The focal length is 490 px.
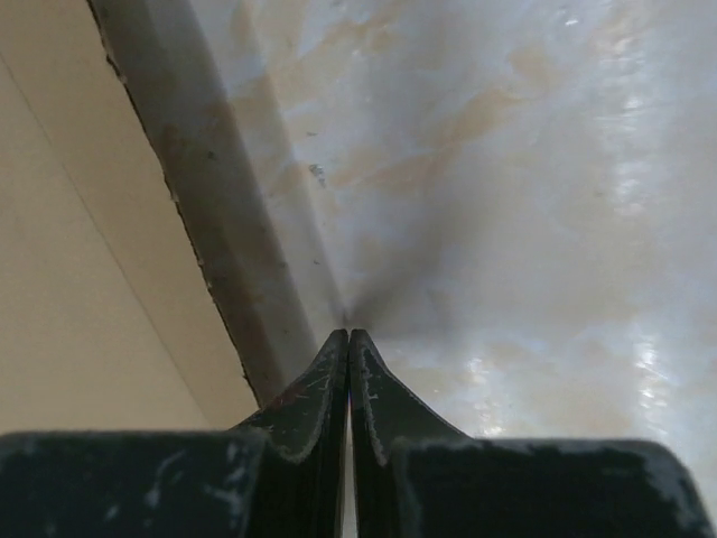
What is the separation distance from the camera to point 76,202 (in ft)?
0.488

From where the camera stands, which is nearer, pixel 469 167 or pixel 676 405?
pixel 469 167

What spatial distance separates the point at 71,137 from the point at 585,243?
0.474ft

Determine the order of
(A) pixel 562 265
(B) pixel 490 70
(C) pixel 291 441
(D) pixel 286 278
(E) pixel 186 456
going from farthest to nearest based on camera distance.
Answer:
(D) pixel 286 278, (A) pixel 562 265, (B) pixel 490 70, (C) pixel 291 441, (E) pixel 186 456

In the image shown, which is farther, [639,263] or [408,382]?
[408,382]

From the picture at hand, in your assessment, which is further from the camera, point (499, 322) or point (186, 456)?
point (499, 322)

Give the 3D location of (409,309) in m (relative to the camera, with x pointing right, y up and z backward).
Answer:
(0.015, -0.012, -0.146)

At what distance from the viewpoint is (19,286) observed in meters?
0.172

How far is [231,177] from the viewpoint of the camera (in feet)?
0.446

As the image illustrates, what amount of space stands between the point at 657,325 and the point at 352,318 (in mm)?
87

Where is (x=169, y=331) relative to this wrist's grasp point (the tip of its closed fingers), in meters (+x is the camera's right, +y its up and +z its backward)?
(-0.064, 0.000, -0.022)

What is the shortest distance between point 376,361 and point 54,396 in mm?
160

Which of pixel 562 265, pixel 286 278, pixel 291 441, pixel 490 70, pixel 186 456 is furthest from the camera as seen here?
pixel 286 278

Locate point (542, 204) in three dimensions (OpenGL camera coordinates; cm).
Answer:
(4.6, 1.6, -12.0)

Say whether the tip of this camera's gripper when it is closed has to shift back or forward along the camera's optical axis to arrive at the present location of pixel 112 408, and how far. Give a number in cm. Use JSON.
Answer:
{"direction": "forward", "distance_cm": 4.8}

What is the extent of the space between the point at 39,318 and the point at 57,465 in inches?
6.93

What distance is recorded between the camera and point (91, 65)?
0.416 feet

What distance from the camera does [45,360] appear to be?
0.622ft

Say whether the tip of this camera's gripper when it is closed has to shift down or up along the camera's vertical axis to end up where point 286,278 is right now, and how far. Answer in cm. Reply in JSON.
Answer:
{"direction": "up", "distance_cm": 1.9}

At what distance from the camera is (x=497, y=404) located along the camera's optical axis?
0.158m

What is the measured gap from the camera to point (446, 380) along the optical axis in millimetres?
158

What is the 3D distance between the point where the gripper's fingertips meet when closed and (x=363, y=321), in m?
0.007

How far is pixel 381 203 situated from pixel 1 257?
13.5cm

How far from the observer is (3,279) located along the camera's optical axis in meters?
0.171

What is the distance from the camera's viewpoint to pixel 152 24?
119mm

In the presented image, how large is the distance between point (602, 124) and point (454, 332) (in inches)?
2.74

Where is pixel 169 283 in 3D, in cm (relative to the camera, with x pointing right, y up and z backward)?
(-6.2, -0.5, -16.0)
